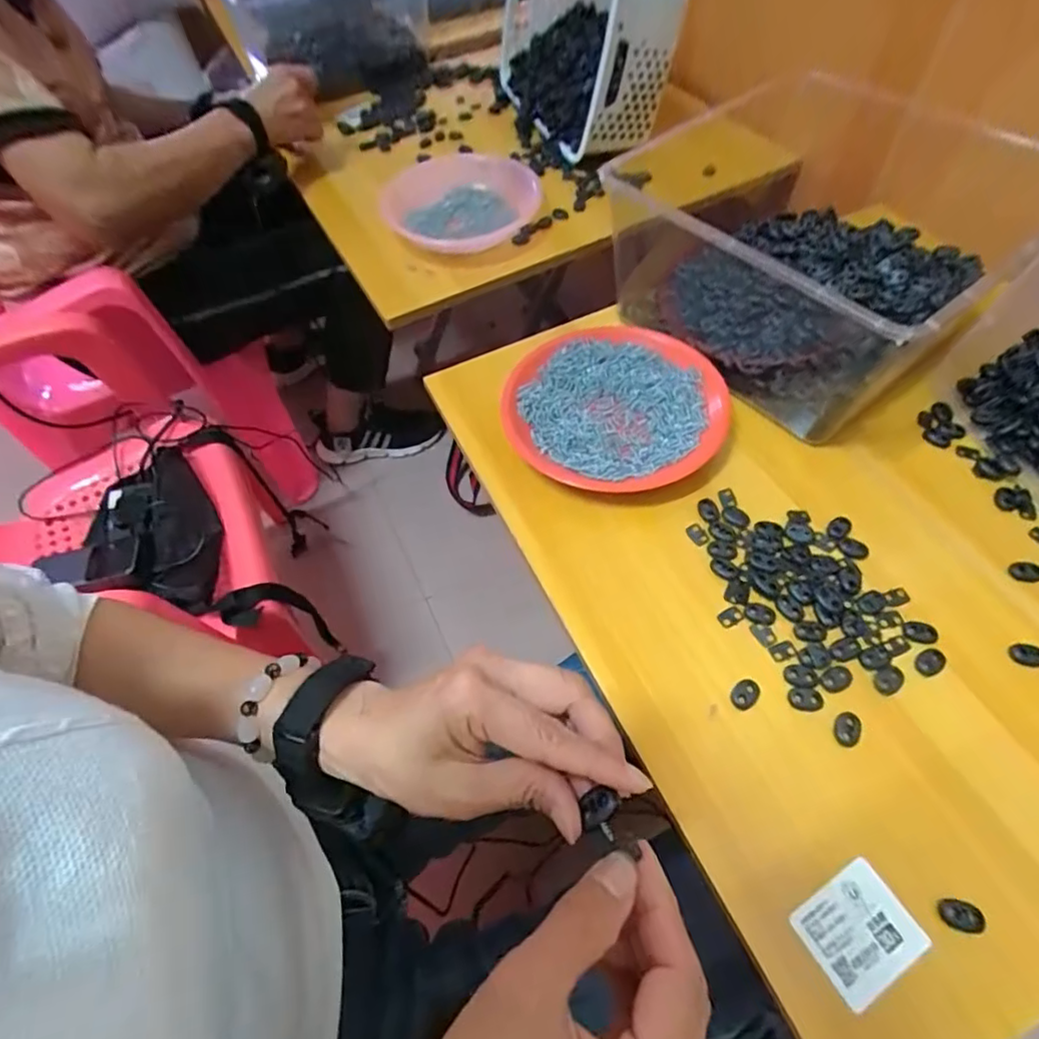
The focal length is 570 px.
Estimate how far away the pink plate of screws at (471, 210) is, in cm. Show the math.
Edge pixels: (379, 201), (543, 201)
Actual size ≈ 20.4 cm
Size in the image = 543 − 379 = 164 px
Depth = focal length × actual size / size in the image = 570 × 20.4 / 164 = 70.9 cm
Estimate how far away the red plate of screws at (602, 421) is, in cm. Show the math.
Edge pixels: (499, 409), (731, 409)
Actual size ≈ 20.9 cm
Size in the image = 731 − 499 = 232 px
Depth = focal length × actual size / size in the image = 570 × 20.9 / 232 = 51.3 cm
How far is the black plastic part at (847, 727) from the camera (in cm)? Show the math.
Edge pixels: (847, 711), (847, 748)
Actual size ≈ 2.4 cm
Size in the image = 748 − 711 = 37 px
Depth = focal length × actual size / size in the image = 570 × 2.4 / 37 = 37.0 cm
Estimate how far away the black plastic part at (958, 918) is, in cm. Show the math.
Edge pixels: (936, 906), (986, 926)
Actual size ≈ 3.0 cm
Size in the image = √((986 − 936)² + (926 − 906)²) = 54 px
Depth = focal length × actual size / size in the image = 570 × 3.0 / 54 = 31.7 cm
